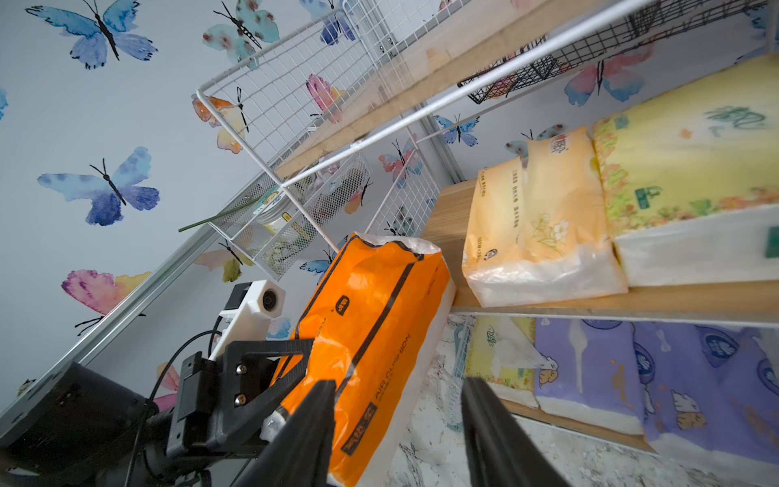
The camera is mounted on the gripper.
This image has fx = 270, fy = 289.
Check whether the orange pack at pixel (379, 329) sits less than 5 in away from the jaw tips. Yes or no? Yes
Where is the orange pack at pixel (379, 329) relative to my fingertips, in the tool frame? Left by 0.3 in / down by 1.2 in / forward by 2.5 in
